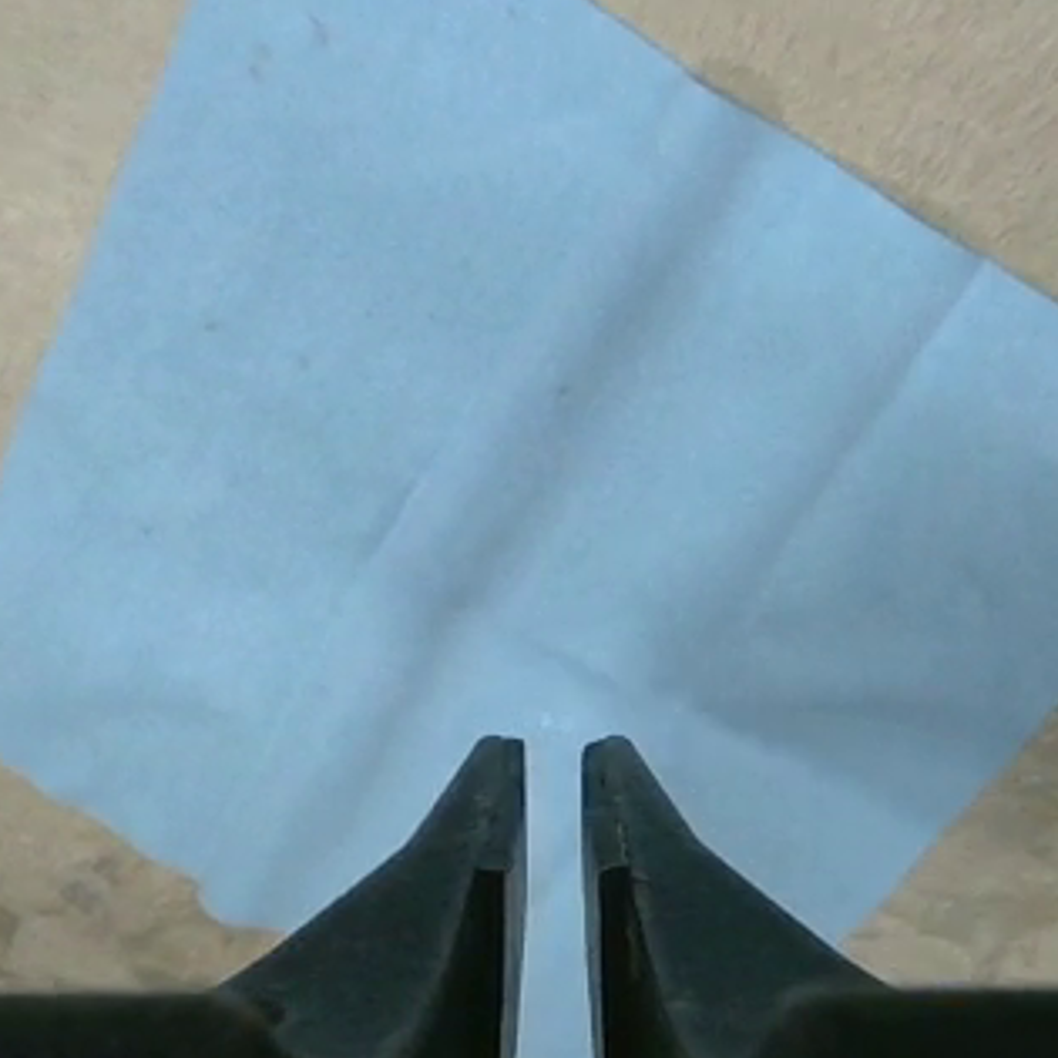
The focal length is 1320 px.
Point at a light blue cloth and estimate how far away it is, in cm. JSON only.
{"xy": [492, 387], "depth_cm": 16.1}
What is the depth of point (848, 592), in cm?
16.4
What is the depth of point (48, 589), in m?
0.18
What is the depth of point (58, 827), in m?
0.20
